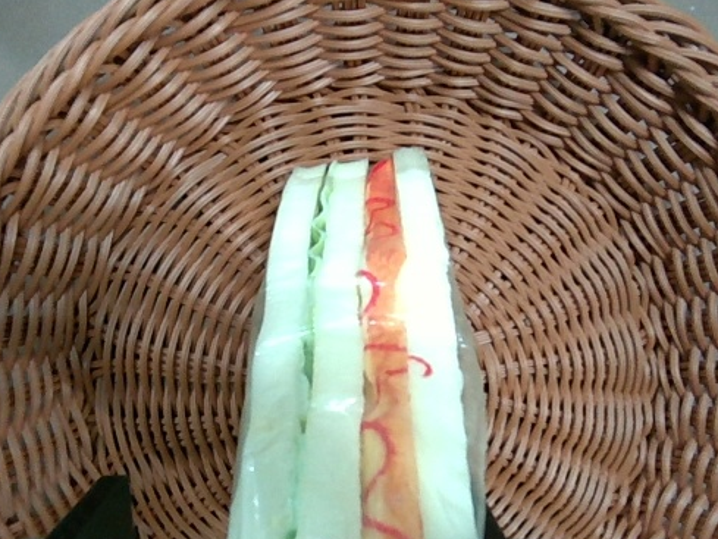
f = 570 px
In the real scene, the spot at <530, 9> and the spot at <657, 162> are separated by 2.7 inches, point to point.
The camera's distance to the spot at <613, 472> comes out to 8.6 inches.
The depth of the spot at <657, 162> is 7.9 inches.
